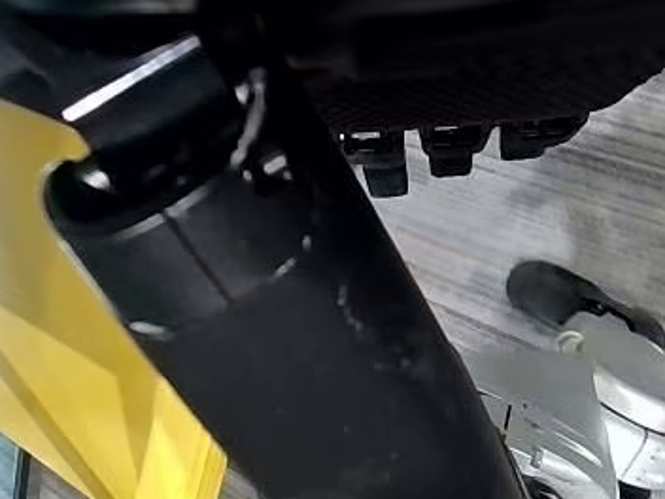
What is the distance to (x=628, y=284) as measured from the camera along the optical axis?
0.591 meters

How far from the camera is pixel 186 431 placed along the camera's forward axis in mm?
601

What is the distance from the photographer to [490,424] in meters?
0.067

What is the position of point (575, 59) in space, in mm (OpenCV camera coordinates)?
(28, -22, 68)

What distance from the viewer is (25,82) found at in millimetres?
57

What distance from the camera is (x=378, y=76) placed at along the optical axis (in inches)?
2.79

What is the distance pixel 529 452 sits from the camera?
29.4 cm

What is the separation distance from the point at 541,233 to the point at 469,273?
3.80 inches

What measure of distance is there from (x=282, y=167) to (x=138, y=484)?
27.02 inches

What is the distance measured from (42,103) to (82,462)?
29.70 inches

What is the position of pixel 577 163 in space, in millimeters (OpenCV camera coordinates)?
(267, -93, 619)

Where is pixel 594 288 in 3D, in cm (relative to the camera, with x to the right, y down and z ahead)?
(29.0, 4.2, 60.8)

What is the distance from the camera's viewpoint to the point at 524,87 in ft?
0.251

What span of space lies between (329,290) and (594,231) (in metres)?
0.622

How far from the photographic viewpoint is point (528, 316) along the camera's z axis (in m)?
0.645

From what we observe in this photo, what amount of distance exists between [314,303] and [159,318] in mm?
15

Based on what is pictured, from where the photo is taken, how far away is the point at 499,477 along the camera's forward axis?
66 mm

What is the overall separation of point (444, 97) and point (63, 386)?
2.447 ft
